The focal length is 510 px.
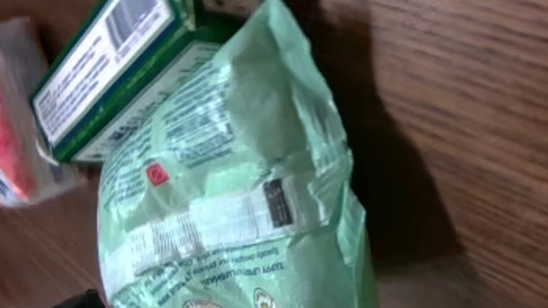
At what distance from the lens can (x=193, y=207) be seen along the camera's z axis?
0.427 ft

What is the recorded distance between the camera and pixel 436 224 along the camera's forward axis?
121 mm

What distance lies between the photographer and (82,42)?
5.88 inches

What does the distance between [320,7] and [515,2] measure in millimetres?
49

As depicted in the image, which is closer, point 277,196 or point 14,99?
point 277,196

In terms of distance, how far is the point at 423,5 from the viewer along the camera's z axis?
0.354 feet

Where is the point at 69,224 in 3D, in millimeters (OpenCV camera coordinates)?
(-97, 34, 264)

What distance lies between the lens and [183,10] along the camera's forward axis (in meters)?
0.118

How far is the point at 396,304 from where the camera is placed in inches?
5.38

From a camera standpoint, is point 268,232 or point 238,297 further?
point 238,297

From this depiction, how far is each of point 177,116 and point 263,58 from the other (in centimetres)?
2.7

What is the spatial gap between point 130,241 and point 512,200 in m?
0.101

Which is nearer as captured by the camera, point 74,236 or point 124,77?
point 124,77

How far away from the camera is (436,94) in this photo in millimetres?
112

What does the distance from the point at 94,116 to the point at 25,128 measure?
0.238 ft

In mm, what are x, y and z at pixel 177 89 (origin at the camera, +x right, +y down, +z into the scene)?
(-24, -16, 134)

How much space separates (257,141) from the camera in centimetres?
11.4

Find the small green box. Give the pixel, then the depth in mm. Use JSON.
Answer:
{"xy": [111, 52], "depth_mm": 139}
